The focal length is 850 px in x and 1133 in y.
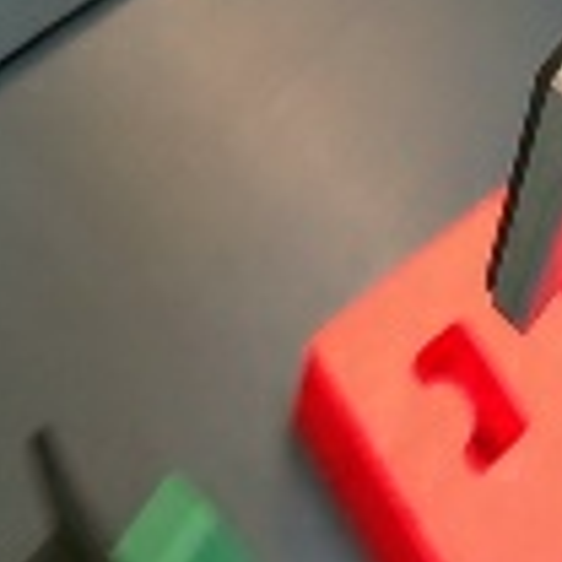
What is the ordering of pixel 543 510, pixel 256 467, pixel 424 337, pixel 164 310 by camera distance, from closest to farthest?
pixel 543 510, pixel 424 337, pixel 256 467, pixel 164 310

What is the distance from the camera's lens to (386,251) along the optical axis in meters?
0.404

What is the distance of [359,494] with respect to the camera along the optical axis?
1.090 ft

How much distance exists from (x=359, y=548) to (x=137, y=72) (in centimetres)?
21.0

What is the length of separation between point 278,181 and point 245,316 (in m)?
0.060

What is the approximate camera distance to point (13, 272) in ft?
1.241

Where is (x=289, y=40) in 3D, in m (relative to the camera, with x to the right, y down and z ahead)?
(0.004, -0.098, 0.451)

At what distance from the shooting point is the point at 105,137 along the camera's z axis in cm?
41.3

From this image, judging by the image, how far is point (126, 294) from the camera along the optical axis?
0.380 meters

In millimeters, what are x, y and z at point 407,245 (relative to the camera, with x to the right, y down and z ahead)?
(61, -13, 406)

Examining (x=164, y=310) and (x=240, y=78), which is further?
(x=240, y=78)

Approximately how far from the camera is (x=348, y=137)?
42.9cm

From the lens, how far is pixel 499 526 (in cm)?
30.3

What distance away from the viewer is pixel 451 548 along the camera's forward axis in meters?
0.298

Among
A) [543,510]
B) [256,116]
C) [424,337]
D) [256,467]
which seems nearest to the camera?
[543,510]

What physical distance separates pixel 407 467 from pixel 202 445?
92 millimetres

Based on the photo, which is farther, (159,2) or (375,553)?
(159,2)

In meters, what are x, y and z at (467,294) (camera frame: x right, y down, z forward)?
(0.075, 0.004, 0.339)

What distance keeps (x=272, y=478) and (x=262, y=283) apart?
0.231ft

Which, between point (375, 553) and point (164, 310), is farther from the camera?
point (164, 310)

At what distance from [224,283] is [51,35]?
143 millimetres

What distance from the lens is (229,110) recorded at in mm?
427

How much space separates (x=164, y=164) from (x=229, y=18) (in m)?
0.082
